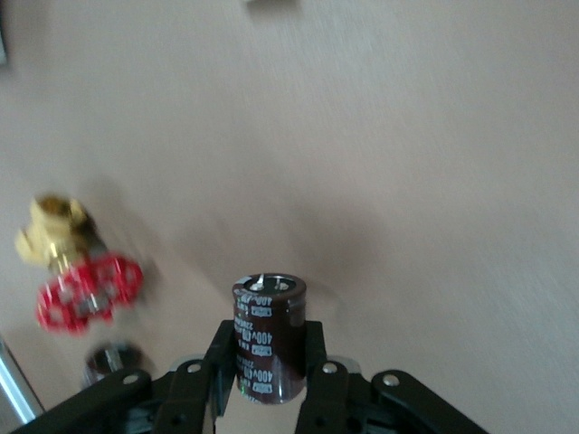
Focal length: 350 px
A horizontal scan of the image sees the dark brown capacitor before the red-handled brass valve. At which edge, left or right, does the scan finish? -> Left
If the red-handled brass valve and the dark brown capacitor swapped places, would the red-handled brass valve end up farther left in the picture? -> No
